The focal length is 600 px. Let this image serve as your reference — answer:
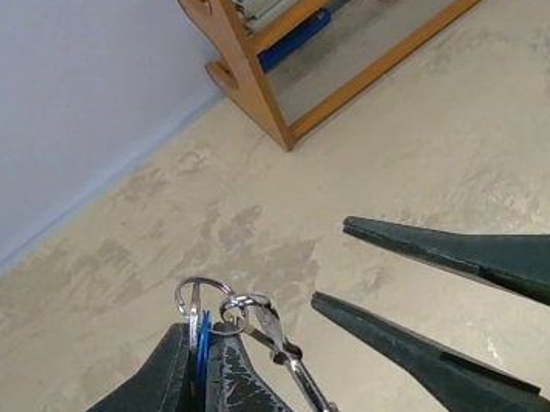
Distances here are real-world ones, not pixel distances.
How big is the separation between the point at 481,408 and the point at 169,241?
0.592 meters

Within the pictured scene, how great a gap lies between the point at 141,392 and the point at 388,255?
0.528 metres

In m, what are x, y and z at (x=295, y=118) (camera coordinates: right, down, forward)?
(0.025, -0.107, 0.747)

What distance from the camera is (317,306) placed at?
7.15 inches

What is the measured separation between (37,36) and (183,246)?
28.8cm

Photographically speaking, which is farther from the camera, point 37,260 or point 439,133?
point 37,260

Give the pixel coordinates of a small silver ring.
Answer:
(200, 293)

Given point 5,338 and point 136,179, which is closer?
point 5,338

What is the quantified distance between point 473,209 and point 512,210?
0.035 metres

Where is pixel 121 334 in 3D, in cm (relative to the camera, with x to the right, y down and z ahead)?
(-17.2, 14.3, 65.6)

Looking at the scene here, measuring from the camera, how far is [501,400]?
5.39 inches

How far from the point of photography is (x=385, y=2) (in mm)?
805

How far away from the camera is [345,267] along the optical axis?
61.1 centimetres

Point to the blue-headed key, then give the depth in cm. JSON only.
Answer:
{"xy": [200, 360], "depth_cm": 11.4}

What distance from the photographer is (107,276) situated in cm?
70.8

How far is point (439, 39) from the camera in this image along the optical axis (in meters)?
0.736

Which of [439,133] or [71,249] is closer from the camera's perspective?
[439,133]

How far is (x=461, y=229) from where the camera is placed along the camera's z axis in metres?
0.593

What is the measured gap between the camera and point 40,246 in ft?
2.547
